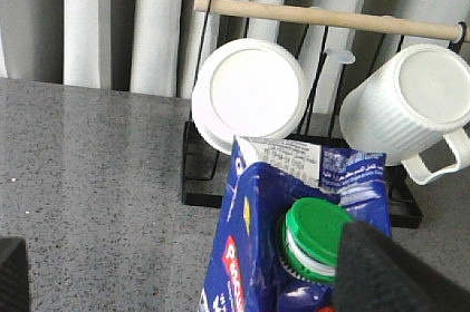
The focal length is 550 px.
How far is the cup at column 416, row 103 from the end of the gripper fingers (centimetres)? Just the number.
35.4
